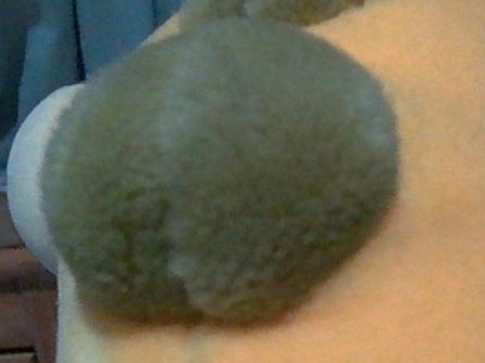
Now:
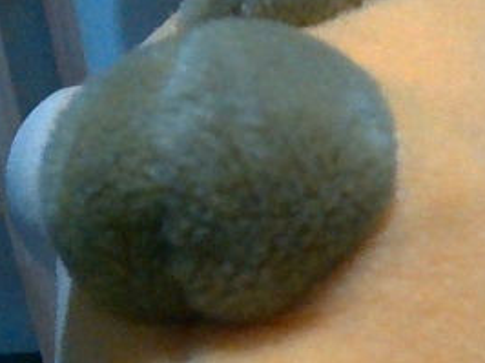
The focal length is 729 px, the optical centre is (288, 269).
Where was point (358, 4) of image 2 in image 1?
[360, 3]
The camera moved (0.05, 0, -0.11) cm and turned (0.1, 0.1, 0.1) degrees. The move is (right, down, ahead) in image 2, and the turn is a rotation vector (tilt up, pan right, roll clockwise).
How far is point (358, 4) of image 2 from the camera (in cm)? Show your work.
Match in image 1: (360, 3)
Lens distortion: small
Corrected for the turn = (360, 3) rotated by (-0.1, -0.1, -0.1) degrees = (358, 4)
Parallax in x = 358 - 358 = 0 px, too small to triangulate
Depth by eye ≈ 7.9 cm
